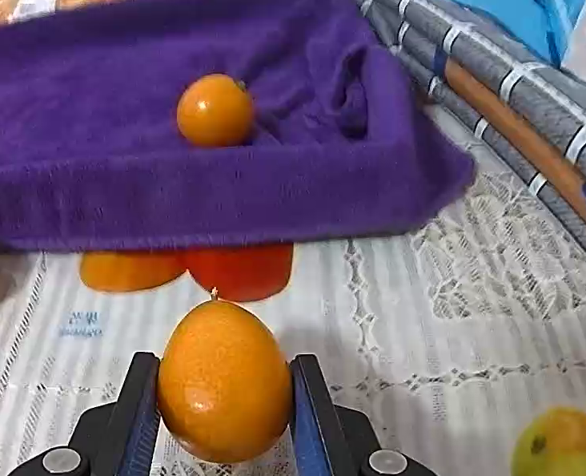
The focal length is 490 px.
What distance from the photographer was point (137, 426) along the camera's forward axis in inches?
3.30

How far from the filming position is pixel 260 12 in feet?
1.02

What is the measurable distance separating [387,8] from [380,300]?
0.601ft

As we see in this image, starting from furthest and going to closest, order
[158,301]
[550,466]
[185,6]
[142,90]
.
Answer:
[185,6], [142,90], [158,301], [550,466]

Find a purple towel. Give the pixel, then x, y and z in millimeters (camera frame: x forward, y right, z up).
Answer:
(96, 123), at (245, -104, 63)

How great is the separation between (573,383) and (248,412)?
113 mm

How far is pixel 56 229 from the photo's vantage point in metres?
0.17

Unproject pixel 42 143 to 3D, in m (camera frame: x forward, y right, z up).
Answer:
(0.235, -0.133, 0.052)

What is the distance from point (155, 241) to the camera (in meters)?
0.18

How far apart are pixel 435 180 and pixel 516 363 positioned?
0.266 ft

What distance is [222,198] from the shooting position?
0.564ft

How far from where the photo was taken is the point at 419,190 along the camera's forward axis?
17.9cm

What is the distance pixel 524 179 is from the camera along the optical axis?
0.20m

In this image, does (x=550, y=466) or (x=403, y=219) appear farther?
(x=403, y=219)

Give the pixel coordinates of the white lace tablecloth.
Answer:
(416, 307)

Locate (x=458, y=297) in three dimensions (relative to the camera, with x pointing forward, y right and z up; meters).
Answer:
(0.166, 0.058, -0.021)

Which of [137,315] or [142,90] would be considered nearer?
[137,315]

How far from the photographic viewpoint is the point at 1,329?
0.16m

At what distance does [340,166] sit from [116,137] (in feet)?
0.41
